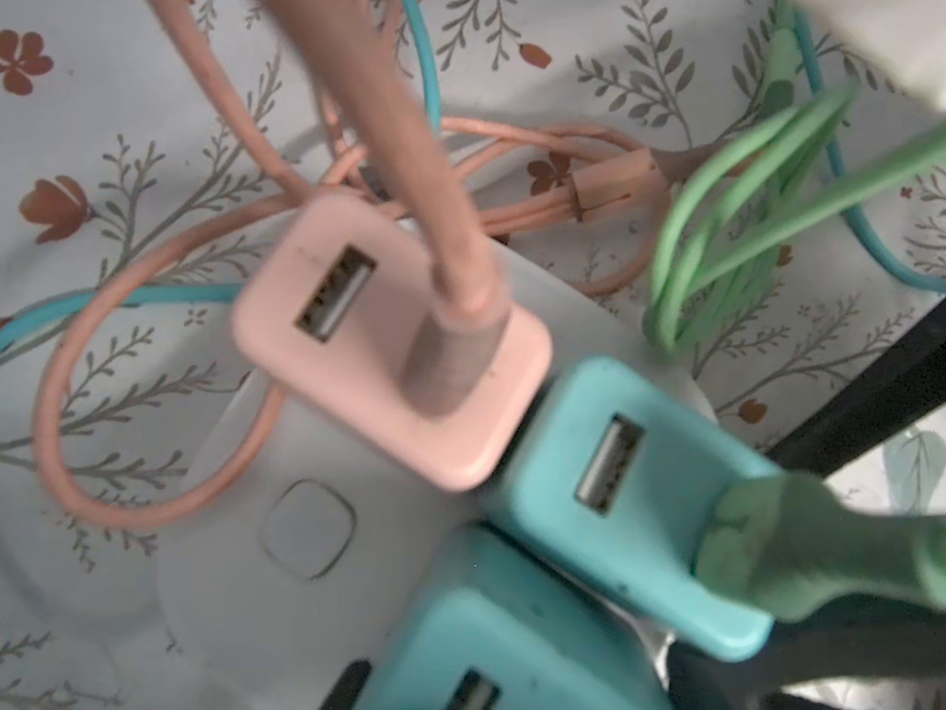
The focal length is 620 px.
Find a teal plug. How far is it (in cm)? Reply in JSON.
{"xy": [614, 478], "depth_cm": 9.2}
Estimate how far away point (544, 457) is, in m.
0.091
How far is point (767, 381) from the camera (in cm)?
17.2
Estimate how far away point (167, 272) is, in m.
0.154
